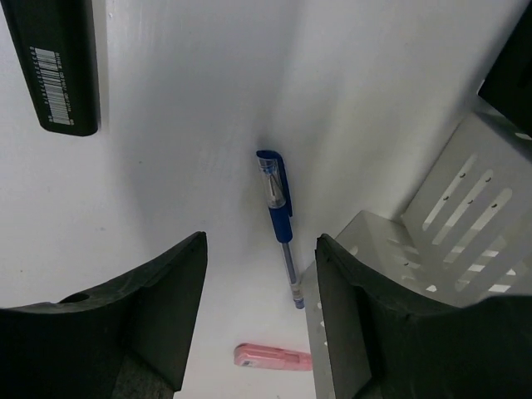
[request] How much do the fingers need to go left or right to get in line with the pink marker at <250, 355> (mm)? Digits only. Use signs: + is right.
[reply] -16
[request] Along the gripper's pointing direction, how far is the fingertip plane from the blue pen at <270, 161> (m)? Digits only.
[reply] 0.038
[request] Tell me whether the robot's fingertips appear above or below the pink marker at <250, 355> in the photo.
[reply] above
